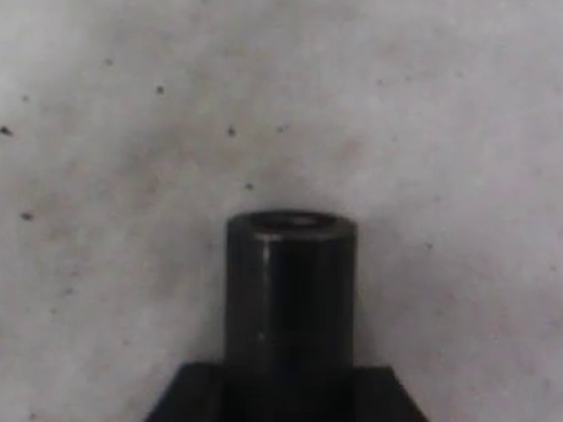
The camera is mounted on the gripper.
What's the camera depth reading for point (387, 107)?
Roughly 11.9 cm.

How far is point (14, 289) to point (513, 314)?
Somewhere around 7.5 cm.

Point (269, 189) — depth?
11.9 cm from the camera.

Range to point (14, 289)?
I'd estimate 11.6 cm.

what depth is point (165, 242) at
11.8 cm or so.

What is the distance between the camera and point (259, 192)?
About 11.9 cm from the camera.

